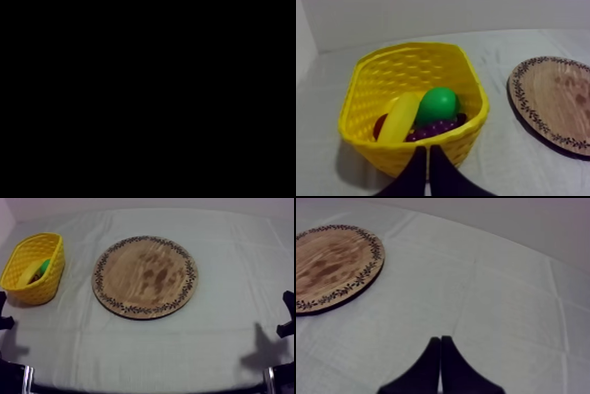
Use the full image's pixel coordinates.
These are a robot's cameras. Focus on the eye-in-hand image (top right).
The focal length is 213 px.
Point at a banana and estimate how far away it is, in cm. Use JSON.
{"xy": [399, 119], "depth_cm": 30.7}
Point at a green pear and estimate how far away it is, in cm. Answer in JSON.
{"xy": [437, 104], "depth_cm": 32.2}
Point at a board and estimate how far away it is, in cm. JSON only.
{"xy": [568, 106], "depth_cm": 33.9}
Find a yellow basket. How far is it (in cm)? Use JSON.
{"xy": [460, 145], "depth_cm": 23.5}
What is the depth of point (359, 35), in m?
0.641
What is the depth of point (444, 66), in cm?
38.8
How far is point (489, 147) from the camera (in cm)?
31.9
